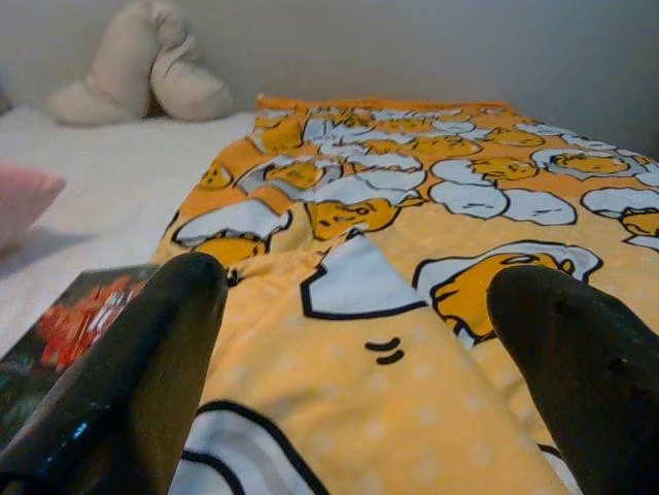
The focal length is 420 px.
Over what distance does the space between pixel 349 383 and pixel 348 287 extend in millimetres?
70

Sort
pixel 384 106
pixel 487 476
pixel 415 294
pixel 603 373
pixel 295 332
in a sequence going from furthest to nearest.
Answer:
pixel 384 106
pixel 415 294
pixel 295 332
pixel 487 476
pixel 603 373

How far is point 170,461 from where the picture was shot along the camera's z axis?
0.07 m

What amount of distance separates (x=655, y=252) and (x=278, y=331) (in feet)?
1.41

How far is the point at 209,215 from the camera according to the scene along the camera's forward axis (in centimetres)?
52.6

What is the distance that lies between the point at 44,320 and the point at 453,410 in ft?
1.09

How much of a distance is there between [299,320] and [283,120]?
854 millimetres

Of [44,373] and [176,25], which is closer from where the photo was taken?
[44,373]

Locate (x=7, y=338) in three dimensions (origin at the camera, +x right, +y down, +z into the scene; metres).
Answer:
(-0.265, 0.075, 0.339)

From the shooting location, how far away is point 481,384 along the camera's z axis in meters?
0.24

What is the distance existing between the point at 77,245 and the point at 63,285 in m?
0.10

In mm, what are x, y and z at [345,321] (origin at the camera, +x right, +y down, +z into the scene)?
(10, 47, 263)

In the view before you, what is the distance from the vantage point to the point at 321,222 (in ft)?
1.71

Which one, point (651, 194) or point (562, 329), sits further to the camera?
point (651, 194)

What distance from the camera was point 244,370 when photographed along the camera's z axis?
0.776 ft

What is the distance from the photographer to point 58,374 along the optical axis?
0.965 feet

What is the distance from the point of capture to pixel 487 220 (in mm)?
529

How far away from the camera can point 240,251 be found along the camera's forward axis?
1.490ft

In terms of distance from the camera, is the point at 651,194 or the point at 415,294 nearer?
the point at 415,294

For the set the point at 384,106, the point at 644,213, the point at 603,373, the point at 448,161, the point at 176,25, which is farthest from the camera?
the point at 384,106

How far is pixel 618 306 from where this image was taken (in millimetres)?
73

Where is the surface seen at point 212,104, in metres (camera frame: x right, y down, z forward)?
(-0.316, -0.381, 1.108)

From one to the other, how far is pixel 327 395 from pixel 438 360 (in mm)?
70
